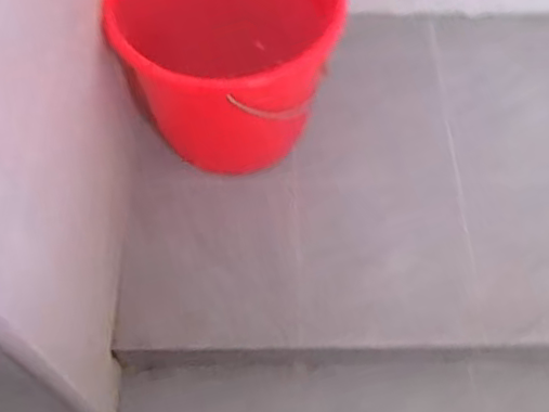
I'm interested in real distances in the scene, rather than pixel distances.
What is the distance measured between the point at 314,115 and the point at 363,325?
0.386 metres

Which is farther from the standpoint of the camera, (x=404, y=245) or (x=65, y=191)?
(x=404, y=245)

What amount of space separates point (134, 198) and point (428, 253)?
0.513 m

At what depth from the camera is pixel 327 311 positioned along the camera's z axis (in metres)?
1.194

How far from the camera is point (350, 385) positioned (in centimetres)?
122.8

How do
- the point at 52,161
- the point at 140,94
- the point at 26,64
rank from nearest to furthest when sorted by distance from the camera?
1. the point at 26,64
2. the point at 52,161
3. the point at 140,94

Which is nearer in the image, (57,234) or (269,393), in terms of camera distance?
(57,234)

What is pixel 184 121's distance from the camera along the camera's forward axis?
3.932ft

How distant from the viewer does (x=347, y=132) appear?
50.37 inches

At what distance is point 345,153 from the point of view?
4.194 ft

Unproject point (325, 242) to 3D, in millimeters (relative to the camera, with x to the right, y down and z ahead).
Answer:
(90, 62, 1234)

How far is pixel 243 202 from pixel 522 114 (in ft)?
1.870

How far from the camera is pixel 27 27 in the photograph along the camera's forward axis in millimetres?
718

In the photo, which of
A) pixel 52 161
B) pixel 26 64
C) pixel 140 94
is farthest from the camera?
pixel 140 94

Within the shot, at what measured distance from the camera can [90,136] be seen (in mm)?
912

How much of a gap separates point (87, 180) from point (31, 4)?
0.259 m

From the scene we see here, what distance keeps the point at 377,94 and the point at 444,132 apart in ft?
0.466

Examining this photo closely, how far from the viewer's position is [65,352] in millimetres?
883

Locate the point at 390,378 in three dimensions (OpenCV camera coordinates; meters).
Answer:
(0.201, 0.296, 1.235)

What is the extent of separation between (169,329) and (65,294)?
1.028ft

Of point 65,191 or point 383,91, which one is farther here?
point 383,91

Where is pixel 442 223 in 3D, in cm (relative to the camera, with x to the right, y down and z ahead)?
(29.3, 3.0, 121.7)

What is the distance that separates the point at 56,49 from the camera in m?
0.795
